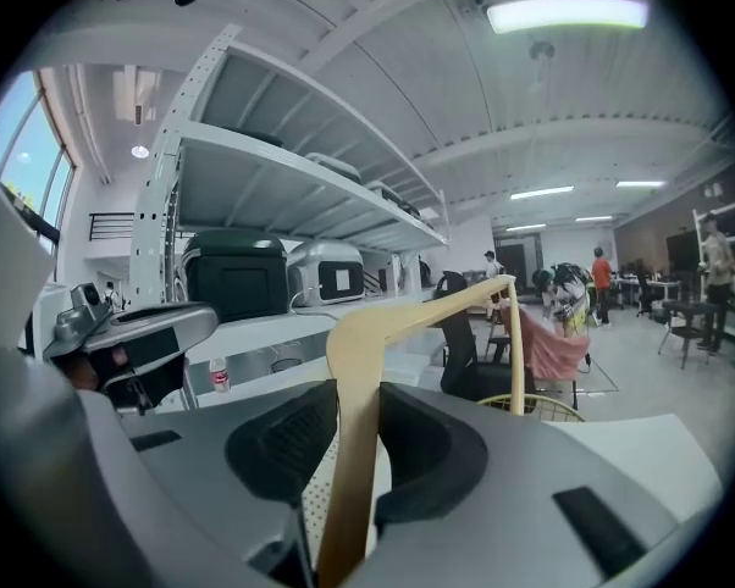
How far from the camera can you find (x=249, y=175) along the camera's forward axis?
0.418 meters

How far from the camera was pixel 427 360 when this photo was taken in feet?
3.462

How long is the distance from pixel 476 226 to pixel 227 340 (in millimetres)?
5503

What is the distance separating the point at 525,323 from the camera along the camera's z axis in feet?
3.720

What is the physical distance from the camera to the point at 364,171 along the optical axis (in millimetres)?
1082

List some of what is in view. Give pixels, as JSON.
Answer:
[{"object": "hanger", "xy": [396, 322]}]

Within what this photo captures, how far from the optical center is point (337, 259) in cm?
70.4

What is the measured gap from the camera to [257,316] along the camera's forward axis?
1.431 ft

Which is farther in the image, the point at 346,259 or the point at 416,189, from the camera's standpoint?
the point at 416,189

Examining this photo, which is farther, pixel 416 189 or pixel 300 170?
pixel 416 189

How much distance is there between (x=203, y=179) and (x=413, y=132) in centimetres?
234.1

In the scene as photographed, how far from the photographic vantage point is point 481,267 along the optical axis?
4497mm

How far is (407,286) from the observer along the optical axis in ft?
6.717

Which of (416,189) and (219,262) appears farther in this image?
(416,189)

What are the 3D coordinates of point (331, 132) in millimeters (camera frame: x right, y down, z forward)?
(-167, -782, 705)

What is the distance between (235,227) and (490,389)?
151.1 cm

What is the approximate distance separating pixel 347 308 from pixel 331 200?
1.476 ft

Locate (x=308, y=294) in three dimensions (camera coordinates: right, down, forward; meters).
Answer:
(-0.212, 0.003, 0.641)
